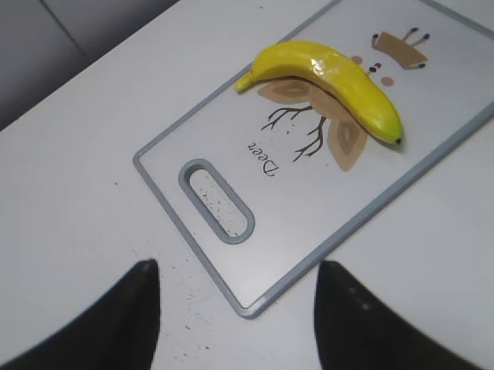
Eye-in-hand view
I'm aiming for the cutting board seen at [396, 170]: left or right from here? Right
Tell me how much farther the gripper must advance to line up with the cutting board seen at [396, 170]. 250 mm
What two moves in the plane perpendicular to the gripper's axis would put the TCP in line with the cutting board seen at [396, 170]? Right: 144 mm; down: 48 mm
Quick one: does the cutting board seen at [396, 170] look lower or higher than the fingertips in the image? Higher
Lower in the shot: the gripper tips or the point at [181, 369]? The point at [181, 369]
